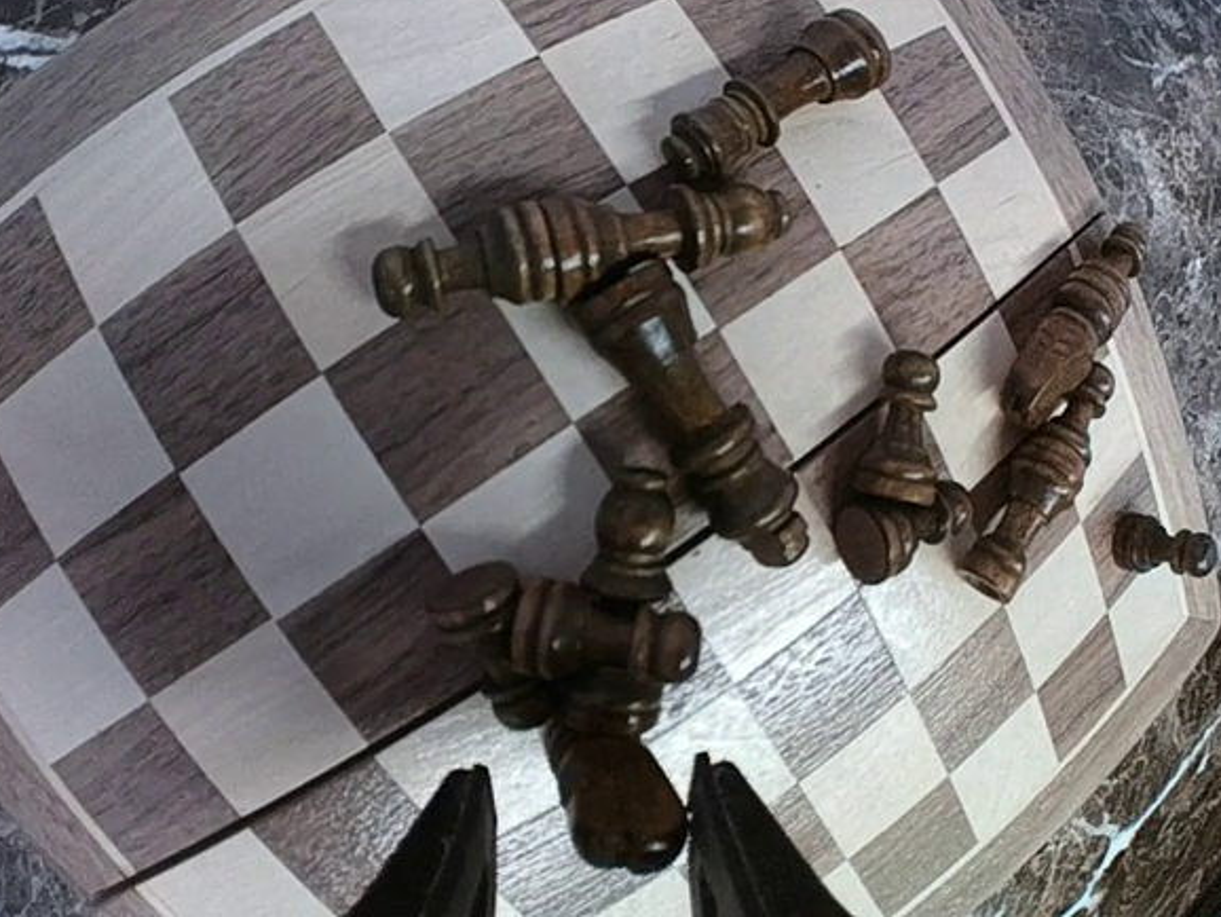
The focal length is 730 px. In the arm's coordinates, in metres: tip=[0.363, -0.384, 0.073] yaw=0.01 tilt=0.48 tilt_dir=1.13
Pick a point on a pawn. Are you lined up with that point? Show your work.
Pawn: pixel (896, 472)
Going straight down, the gripper lands at: (585, 784)
Error right in the picture ≈ 0.058 m
Error up in the picture ≈ 0.043 m
Picture right, in the arm's axes = (cos(yaw), sin(yaw)) = (cos(0.01), sin(0.01)) = (1.000, 0.010)
Picture up, in the arm's axes = (-sin(yaw), cos(yaw)) = (-0.010, 1.000)
Move = error right × picture right + error up × picture up = 0.058 × (1.000, 0.010) + 0.043 × (-0.010, 1.000) = (0.058, 0.044) m
Target = tip + move = (0.363, -0.384) + (0.058, 0.044) = (0.421, -0.340) m
Distance to move = √(0.058² + 0.044²) = 0.073 m
Lined up (within 0.02 m)? 0.073 ≥ 0.02, so no
